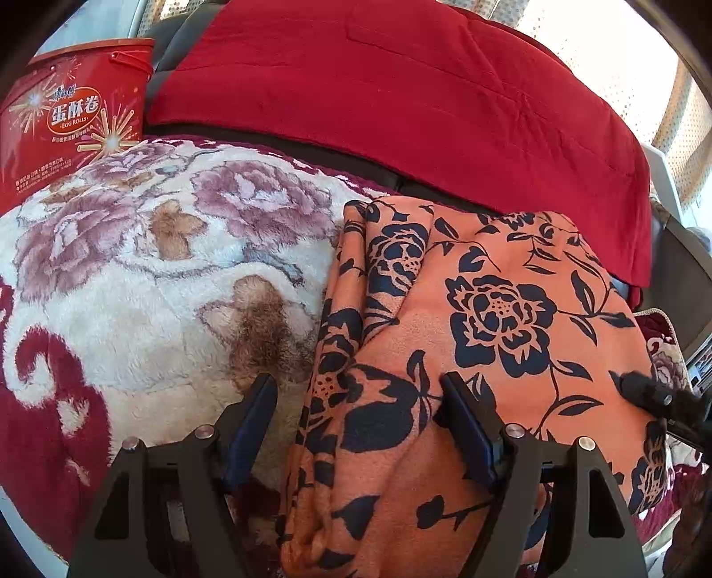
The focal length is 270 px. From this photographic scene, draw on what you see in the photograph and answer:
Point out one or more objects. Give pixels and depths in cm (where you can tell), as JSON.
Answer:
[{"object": "red tub", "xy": [67, 120]}, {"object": "red cushion", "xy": [401, 89], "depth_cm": 33.2}, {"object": "orange cloth", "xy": [490, 320], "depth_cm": 12.4}]

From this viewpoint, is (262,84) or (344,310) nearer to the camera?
(344,310)

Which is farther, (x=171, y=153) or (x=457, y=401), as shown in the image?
(x=171, y=153)

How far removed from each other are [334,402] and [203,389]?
0.193ft

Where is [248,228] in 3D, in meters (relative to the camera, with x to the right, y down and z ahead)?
(-0.076, -0.052, 0.177)

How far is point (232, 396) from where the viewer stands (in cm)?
10.6

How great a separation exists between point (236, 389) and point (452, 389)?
0.296ft

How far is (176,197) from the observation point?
161 mm

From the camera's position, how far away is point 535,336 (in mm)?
120

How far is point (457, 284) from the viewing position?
132mm

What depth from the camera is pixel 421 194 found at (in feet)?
1.26

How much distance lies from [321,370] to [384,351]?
0.090 feet

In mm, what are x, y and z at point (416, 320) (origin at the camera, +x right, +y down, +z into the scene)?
(25, 8, 110)

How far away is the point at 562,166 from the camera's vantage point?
1.157 ft

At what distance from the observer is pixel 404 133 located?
351 mm

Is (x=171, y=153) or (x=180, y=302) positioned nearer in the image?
(x=180, y=302)

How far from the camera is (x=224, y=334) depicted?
122mm

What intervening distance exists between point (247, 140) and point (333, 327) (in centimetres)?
37.2
